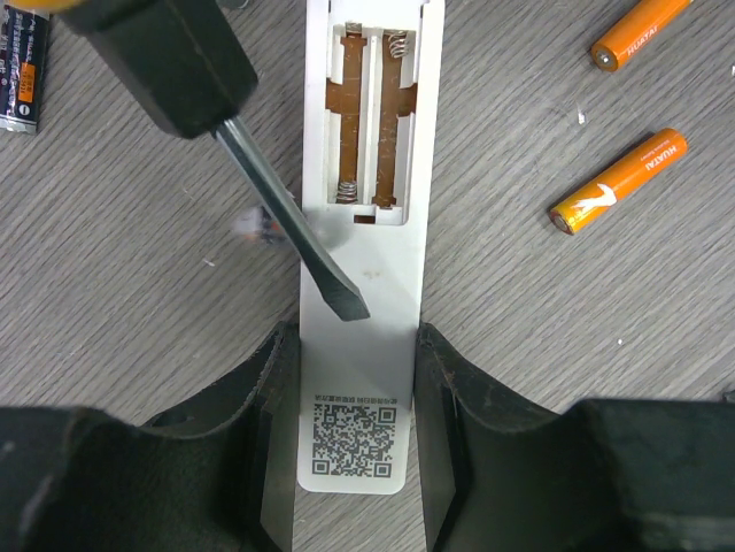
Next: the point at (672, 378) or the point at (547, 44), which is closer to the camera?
the point at (547, 44)
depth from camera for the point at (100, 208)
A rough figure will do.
about 14cm
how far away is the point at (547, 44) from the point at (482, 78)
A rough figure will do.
about 2cm
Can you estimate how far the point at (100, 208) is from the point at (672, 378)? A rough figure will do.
about 20cm
